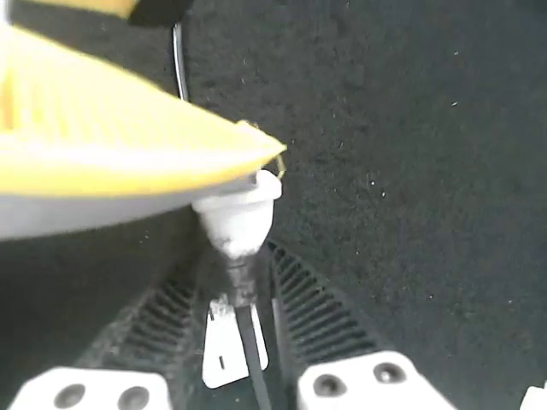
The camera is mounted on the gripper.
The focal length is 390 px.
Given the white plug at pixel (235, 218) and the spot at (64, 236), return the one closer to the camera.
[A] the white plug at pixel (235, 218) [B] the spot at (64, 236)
[A] the white plug at pixel (235, 218)
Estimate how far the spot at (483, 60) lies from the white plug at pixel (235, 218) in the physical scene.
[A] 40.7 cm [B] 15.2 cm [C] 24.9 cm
[C] 24.9 cm
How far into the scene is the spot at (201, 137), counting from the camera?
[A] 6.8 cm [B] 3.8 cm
[A] 6.8 cm
